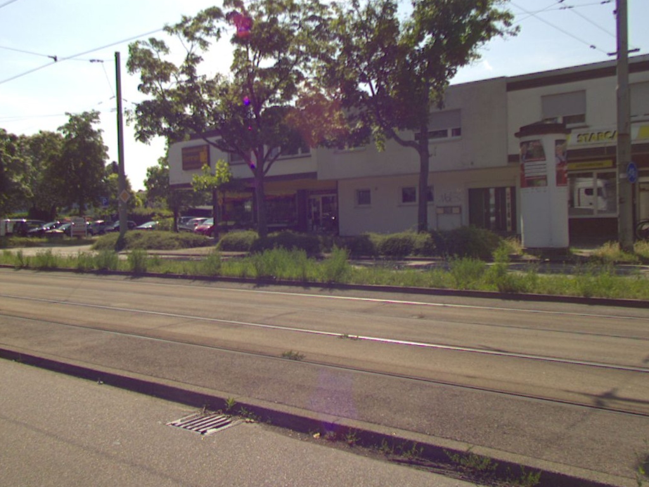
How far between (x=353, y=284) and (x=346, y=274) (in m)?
0.30

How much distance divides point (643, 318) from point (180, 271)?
1028 centimetres

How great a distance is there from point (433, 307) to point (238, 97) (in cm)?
1663

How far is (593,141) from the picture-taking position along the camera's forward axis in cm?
2646

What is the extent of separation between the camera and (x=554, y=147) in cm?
2065

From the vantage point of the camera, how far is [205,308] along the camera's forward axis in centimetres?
1044

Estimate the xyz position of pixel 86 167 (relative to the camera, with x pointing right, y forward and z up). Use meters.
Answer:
(-17.70, 45.25, 5.45)

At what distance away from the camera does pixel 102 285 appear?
14.9 meters

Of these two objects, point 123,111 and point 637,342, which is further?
point 123,111

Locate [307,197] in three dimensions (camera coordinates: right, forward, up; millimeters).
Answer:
(-1109, 37496, 2663)

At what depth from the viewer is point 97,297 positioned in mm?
12564

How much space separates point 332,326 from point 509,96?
22.3m

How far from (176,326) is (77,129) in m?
42.1

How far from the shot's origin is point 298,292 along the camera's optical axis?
1244 centimetres

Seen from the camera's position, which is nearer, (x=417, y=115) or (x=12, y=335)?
(x=12, y=335)

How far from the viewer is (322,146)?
95.0ft

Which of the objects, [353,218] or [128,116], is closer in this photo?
[128,116]

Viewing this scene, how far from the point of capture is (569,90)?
2689 centimetres

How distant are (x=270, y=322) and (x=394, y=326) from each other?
5.80 feet

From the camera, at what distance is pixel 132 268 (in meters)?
16.7

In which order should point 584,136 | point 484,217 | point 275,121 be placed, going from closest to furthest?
point 584,136, point 275,121, point 484,217

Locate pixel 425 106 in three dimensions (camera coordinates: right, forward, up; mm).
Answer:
(3432, 22340, 4606)

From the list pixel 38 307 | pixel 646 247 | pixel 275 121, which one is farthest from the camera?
pixel 275 121
